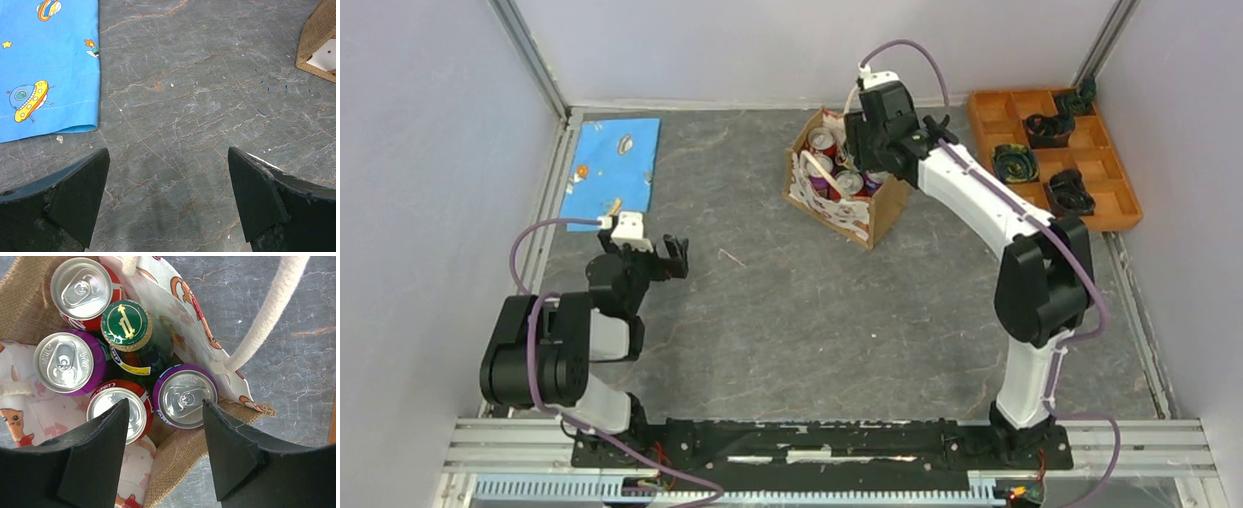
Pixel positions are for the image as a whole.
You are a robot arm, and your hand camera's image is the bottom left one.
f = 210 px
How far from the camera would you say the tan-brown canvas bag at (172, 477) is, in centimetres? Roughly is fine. It's about 17 cm away.
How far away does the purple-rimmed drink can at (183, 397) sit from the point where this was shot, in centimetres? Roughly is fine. Looks like 18 cm.
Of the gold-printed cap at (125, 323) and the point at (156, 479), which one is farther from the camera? Farther: the point at (156, 479)
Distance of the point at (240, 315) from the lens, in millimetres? 295 mm or so.
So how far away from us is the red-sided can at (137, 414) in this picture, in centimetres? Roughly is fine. 18 cm.
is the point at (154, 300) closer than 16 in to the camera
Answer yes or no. yes
